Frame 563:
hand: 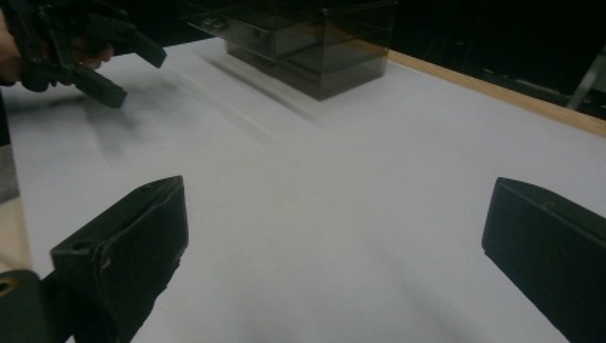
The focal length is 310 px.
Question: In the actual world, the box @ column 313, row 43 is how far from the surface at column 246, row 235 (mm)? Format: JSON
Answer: {"estimate_mm": 240}

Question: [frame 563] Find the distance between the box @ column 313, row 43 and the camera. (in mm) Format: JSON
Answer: {"estimate_mm": 359}

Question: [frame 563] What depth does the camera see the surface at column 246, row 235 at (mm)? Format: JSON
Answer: {"estimate_mm": 229}

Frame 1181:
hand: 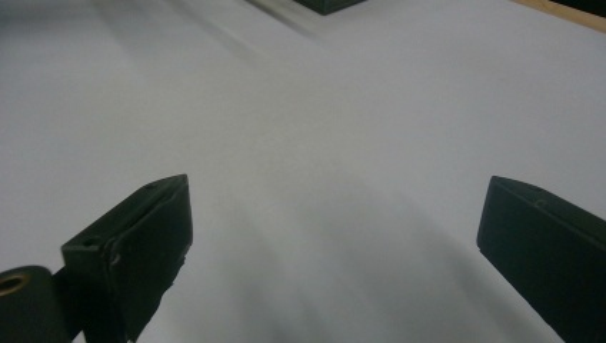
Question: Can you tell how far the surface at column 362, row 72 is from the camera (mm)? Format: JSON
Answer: {"estimate_mm": 254}

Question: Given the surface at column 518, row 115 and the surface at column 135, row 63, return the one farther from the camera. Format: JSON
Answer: {"estimate": "surface at column 135, row 63"}

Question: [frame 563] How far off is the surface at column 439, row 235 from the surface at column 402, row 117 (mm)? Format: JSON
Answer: {"estimate_mm": 174}

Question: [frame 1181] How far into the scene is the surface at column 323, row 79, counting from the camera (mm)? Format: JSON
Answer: {"estimate_mm": 248}

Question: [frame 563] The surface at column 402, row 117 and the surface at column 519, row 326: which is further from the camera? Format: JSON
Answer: {"estimate": "surface at column 402, row 117"}

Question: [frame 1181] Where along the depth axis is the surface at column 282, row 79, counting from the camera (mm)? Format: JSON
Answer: {"estimate_mm": 248}

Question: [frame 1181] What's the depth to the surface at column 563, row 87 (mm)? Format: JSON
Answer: {"estimate_mm": 240}

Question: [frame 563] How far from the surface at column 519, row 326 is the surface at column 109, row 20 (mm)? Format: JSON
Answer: {"estimate_mm": 444}

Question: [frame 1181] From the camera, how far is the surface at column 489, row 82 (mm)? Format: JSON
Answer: {"estimate_mm": 245}

